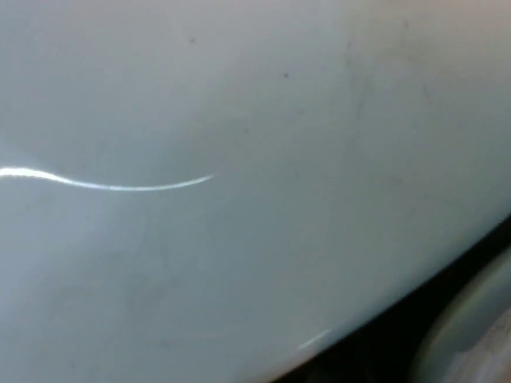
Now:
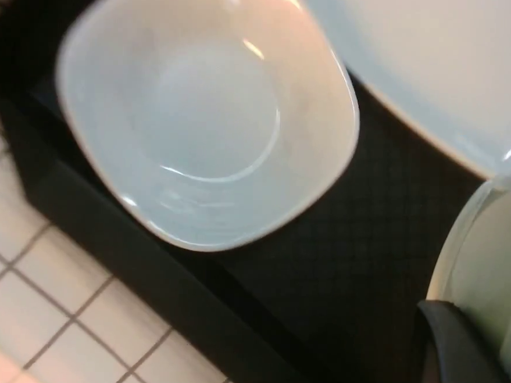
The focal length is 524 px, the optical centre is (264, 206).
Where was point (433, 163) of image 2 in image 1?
out of view
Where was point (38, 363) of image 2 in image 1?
out of view
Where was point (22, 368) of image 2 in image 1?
out of view
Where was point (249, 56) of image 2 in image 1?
out of view
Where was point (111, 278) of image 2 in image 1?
out of view
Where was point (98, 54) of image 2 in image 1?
out of view
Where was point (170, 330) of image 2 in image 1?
out of view
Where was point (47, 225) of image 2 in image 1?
out of view
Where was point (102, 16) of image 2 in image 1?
out of view
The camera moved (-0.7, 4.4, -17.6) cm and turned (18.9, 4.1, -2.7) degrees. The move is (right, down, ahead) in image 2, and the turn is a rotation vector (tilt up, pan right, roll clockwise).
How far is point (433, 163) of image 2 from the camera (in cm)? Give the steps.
Match in image 1: out of view, so can't triangulate
Estimated depth: about 28.6 cm
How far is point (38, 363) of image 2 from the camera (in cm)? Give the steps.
Match in image 1: out of view, so can't triangulate
Estimated depth: about 26.4 cm
